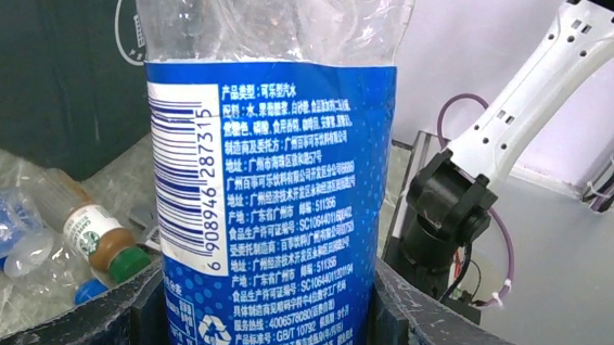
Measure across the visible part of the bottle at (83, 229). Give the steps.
True size ≈ 5.0 cm
Opposite edges: (69, 244), (104, 209)
Size in pixels = sqrt((104 - 69)^2 + (244 - 209)^2) = 49 px
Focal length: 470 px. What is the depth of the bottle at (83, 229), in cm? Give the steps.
Depth = focal length * true size / size in pixels = 470 * 5.0 / 49 = 48.0 cm
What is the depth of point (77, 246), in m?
0.48
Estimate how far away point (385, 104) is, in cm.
9.5
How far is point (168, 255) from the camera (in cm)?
9.3
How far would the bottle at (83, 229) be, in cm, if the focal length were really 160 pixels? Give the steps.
Depth = focal length * true size / size in pixels = 160 * 5.0 / 49 = 16.3 cm
